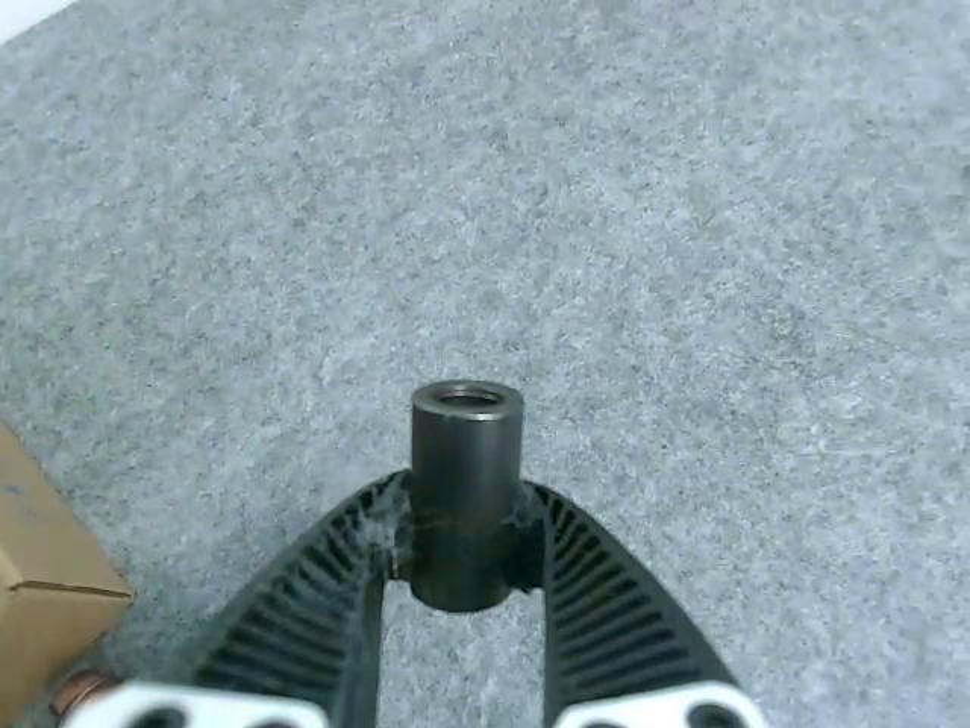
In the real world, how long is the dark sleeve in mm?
About 38 mm
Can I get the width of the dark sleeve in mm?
About 18 mm
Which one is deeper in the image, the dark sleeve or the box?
The box
